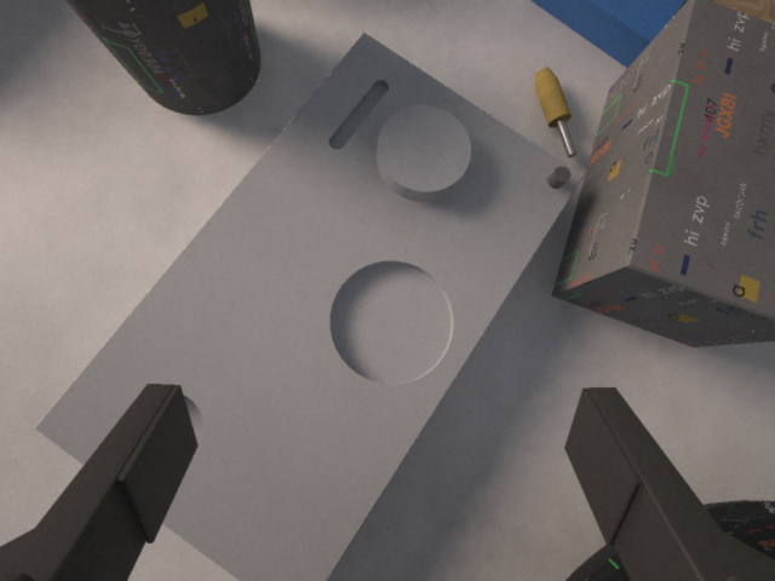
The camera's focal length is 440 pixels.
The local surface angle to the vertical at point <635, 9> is 90 deg.
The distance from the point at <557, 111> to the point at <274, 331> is 6.1 inches.
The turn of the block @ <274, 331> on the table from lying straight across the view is 56 deg.
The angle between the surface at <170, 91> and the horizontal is 86 deg.
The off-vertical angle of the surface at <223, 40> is 3 deg.
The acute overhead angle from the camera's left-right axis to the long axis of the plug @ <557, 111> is 75 deg.
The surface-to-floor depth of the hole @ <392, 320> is 0.2 inches.
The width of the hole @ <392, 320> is 1.8 inches.
